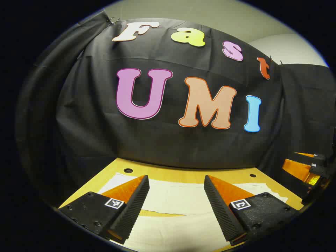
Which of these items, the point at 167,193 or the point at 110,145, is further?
the point at 110,145

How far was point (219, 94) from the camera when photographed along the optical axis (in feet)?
1.730

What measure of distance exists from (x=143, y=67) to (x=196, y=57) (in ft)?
0.974

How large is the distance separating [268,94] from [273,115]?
16.7 centimetres

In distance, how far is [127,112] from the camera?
0.562m

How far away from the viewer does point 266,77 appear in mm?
458

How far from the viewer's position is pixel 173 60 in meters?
0.500

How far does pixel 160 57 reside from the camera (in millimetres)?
501

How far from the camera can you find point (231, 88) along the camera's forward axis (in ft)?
1.696

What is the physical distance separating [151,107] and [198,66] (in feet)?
1.153

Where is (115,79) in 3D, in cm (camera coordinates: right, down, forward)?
(-29.1, -28.8, 52.1)

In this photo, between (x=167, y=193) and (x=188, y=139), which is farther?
(x=188, y=139)

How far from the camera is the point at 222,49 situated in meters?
0.456

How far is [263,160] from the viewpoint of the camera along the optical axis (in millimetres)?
554

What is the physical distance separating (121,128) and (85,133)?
23.6cm

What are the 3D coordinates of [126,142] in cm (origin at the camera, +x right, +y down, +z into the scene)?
(-23.8, 10.4, 59.6)

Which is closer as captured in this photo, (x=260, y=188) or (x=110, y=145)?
(x=260, y=188)
